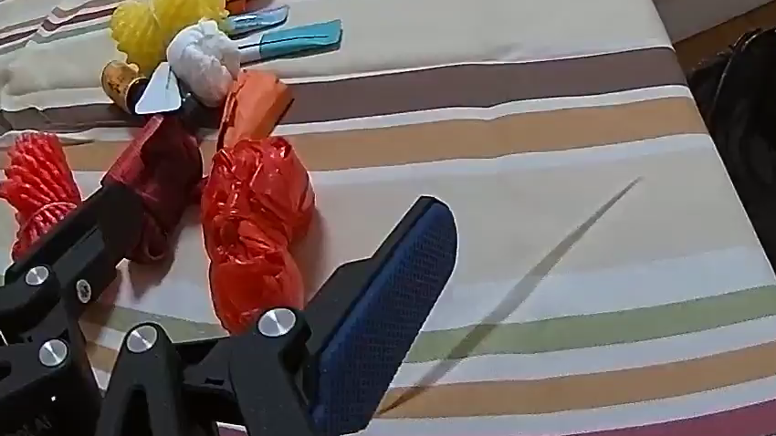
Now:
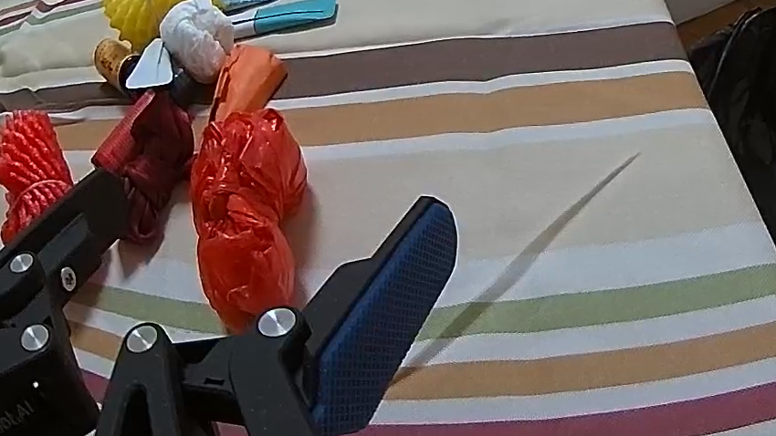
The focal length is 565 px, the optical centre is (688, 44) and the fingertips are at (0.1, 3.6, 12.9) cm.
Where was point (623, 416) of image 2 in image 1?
[626, 433]
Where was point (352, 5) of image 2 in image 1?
[357, 29]
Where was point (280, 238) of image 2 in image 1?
[291, 263]
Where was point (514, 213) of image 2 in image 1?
[519, 236]
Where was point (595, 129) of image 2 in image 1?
[598, 154]
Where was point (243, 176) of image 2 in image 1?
[253, 202]
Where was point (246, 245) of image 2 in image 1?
[258, 270]
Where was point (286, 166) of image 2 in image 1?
[295, 191]
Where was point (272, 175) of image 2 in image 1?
[281, 201]
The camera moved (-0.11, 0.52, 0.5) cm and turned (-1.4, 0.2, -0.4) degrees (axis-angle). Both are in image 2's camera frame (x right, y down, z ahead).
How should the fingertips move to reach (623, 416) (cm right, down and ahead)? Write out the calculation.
Same point in image 1: (626, 433)
Lens distortion: too large to triangulate
Depth ≈ 13.5 cm
Right of the camera ≈ -1.9 cm
Down from the camera ≈ 10.6 cm
From the fingertips = (right, down, depth) - fingertips = (-1.9, 10.6, 13.5) - (0.1, 3.6, 12.9) = (-2.0, 7.0, 0.6) cm
Between the fingers? no
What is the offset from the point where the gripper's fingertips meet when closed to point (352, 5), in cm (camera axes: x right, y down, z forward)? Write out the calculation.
Same point in image 1: (357, 29)
Lens distortion: too large to triangulate
Depth ≈ 27.0 cm
Right of the camera ≈ -18.4 cm
Down from the camera ≈ -2.2 cm
From the fingertips = (right, down, depth) - fingertips = (-18.4, -2.2, 27.0) - (0.1, 3.6, 12.9) = (-18.5, -5.8, 14.1) cm
Between the fingers? no
